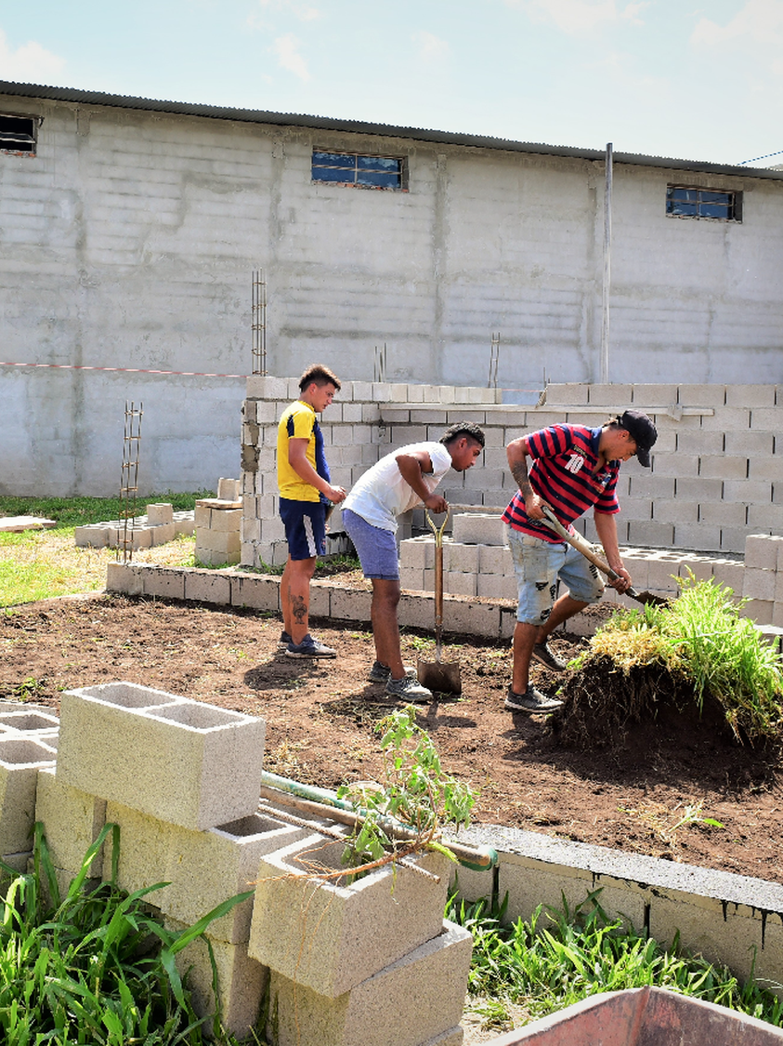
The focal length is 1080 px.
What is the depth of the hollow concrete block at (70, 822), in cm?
310.0
